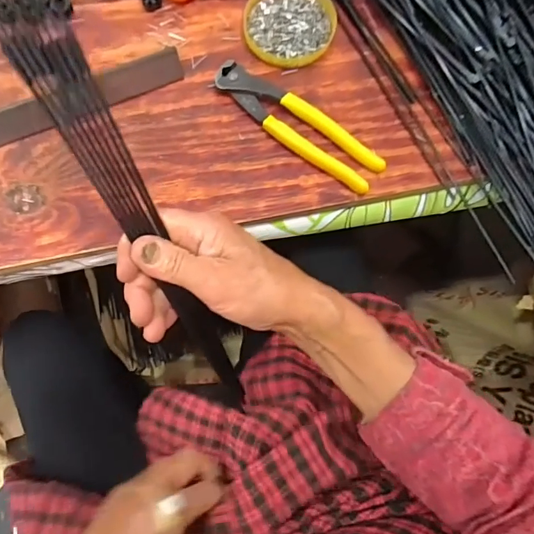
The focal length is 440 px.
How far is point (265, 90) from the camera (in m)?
0.374
